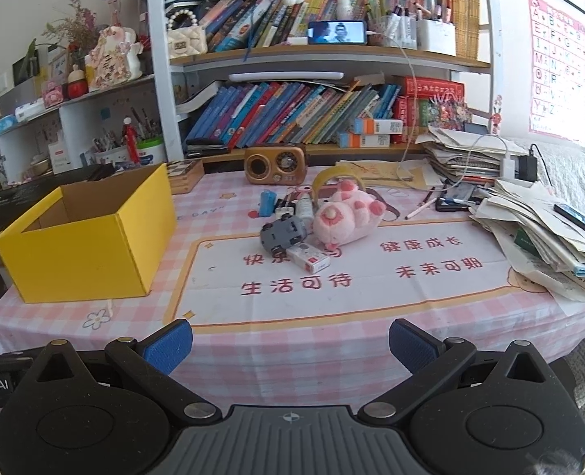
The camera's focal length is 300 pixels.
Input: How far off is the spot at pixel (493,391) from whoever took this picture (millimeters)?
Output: 53 millimeters
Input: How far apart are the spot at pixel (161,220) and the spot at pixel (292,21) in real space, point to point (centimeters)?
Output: 63.7 centimeters
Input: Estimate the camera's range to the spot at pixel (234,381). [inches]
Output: 12.1 inches
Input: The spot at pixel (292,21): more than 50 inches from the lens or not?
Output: no
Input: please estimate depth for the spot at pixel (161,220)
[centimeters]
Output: 43.8 centimeters
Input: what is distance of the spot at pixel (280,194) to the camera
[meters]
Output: 0.621 meters
